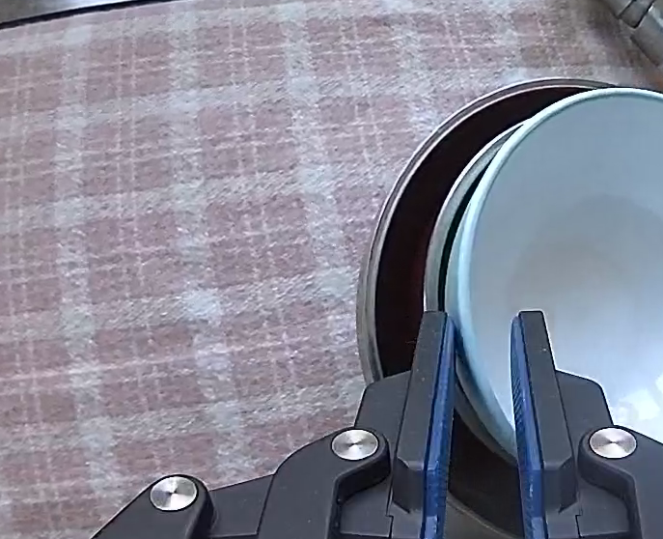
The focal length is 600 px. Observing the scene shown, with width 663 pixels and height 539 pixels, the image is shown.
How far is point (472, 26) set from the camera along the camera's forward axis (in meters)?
0.250

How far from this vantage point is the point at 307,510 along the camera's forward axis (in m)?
0.076

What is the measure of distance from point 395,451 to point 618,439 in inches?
1.30

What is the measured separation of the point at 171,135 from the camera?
0.727 feet

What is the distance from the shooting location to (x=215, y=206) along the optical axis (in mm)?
218

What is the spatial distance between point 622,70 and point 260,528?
27.4 cm

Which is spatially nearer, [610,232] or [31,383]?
[610,232]

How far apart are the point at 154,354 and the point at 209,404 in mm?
26

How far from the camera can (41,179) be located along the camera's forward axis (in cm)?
21.2

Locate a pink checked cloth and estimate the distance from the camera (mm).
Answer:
(60, 191), 212 mm

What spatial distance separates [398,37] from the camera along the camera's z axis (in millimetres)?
244

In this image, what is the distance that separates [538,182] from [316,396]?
0.367 feet

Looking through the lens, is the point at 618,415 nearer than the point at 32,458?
Yes

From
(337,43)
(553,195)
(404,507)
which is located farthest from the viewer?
(337,43)

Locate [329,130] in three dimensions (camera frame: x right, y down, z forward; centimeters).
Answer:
(-0.2, -5.4, 23.1)

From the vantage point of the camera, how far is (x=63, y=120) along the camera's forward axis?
8.58 inches

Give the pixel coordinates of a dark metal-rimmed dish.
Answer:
[396, 237]

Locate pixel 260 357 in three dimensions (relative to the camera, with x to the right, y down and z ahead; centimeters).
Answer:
(-2.6, 3.1, 20.9)

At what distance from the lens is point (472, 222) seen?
127mm
